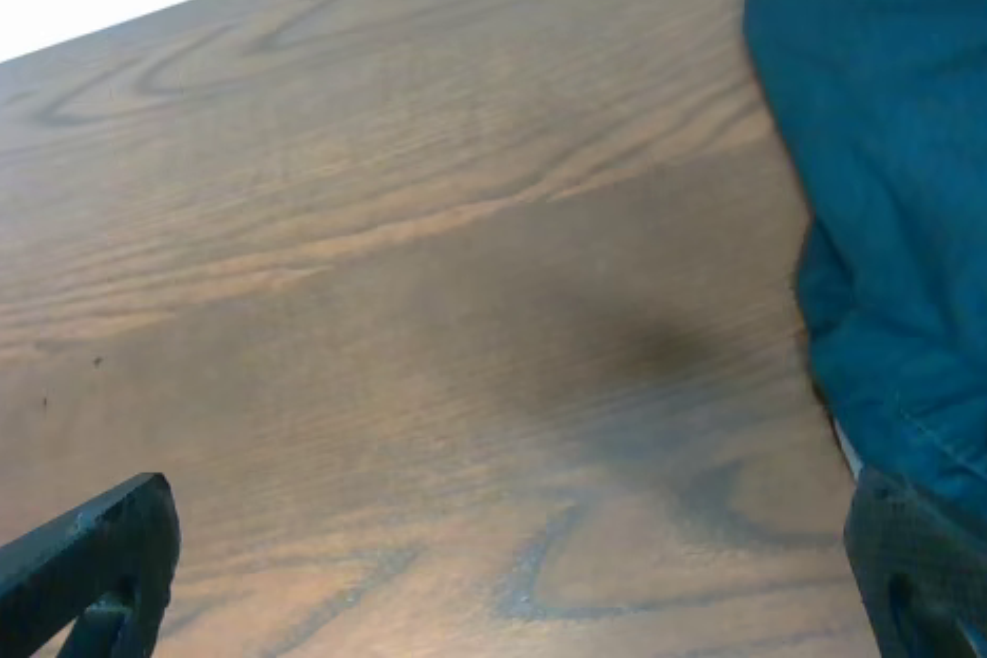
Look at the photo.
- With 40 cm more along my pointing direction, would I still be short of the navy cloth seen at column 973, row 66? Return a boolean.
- false
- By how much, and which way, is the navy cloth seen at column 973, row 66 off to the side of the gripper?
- 23.9 cm right
